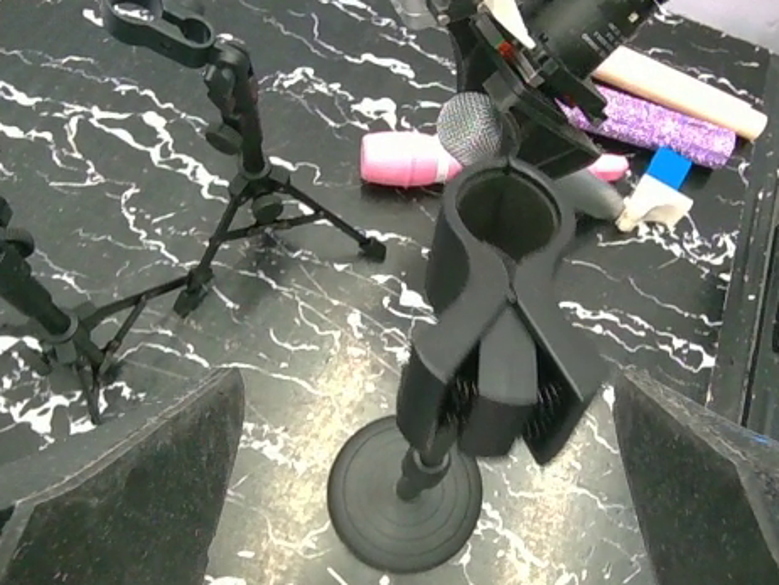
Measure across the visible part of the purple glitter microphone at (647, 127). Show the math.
Physical size ~ 3.9 cm
Edges: (642, 147), (654, 105)
Size in the image = sqrt((654 - 642)**2 + (147 - 105)**2) = 44 px
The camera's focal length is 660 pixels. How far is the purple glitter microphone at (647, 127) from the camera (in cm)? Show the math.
Depth = focal length * physical size / size in the image = 660 * 3.9 / 44 = 58.5 cm
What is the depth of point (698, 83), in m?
0.627
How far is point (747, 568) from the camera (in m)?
0.088
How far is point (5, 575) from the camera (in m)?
0.068
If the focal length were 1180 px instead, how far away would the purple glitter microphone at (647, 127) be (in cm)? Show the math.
Depth = focal length * physical size / size in the image = 1180 * 3.9 / 44 = 104.6 cm
